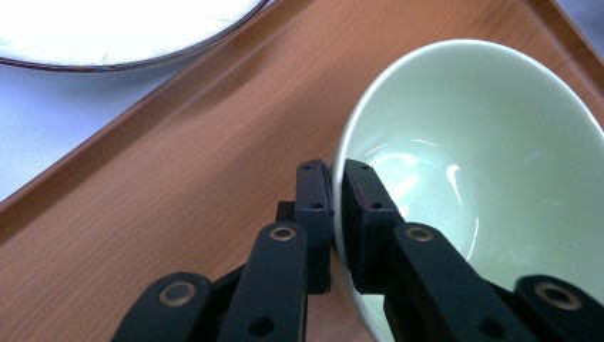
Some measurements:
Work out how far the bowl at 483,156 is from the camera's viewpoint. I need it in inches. 6.3 inches
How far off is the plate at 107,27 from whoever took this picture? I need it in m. 0.133 metres
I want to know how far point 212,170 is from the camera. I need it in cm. 14.1 centimetres
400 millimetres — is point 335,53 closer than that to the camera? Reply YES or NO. YES
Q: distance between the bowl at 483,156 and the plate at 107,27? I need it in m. 0.188 metres
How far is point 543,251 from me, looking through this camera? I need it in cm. 13.7 centimetres
